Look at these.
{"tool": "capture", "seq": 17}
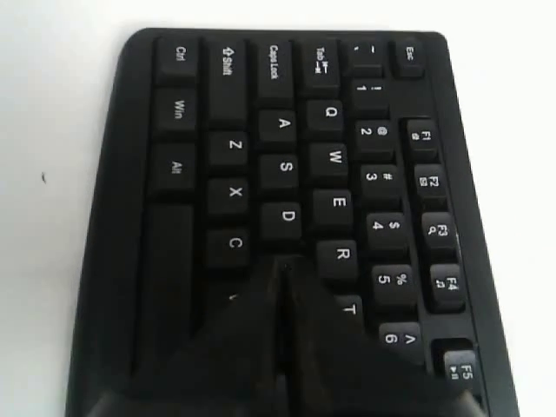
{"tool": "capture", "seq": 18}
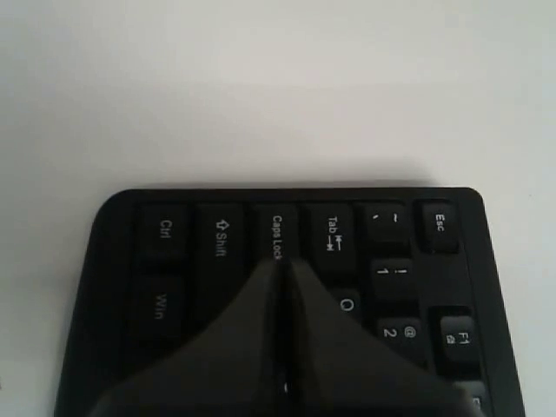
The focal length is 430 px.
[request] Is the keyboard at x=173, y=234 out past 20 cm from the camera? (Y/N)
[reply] N
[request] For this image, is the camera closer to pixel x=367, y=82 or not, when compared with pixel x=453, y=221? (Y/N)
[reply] N
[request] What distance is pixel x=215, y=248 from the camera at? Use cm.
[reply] Roughly 14.1 cm
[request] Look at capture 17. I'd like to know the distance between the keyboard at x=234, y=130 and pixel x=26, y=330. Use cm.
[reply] Roughly 10.3 cm
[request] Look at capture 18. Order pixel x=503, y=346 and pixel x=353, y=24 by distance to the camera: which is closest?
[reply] Pixel x=503, y=346
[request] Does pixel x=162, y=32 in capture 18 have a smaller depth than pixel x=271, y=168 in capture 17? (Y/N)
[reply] N
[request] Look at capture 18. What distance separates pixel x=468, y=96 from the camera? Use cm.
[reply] Roughly 19.6 cm
